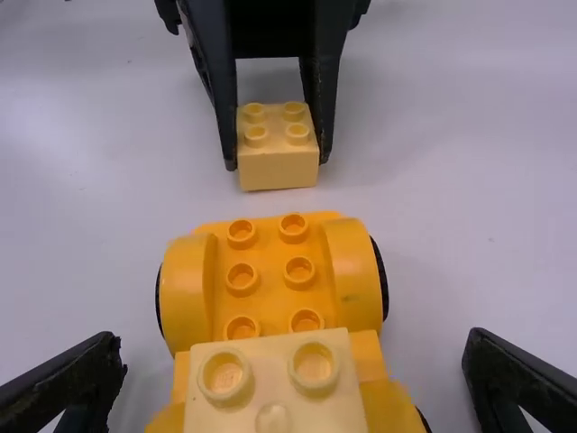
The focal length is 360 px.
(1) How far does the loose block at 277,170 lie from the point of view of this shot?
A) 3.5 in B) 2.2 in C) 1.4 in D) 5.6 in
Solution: D
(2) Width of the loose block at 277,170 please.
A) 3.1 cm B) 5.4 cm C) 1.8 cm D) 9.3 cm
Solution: A
